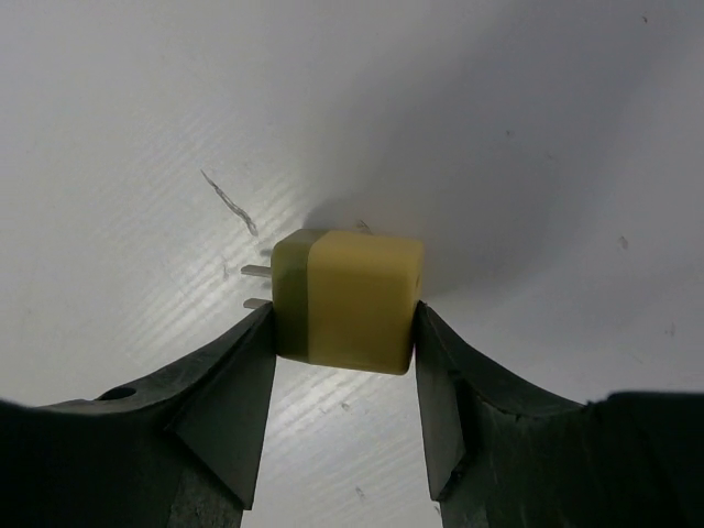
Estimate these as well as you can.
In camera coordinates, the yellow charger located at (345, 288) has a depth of 13 centimeters.
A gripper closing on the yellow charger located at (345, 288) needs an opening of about 4 centimeters.
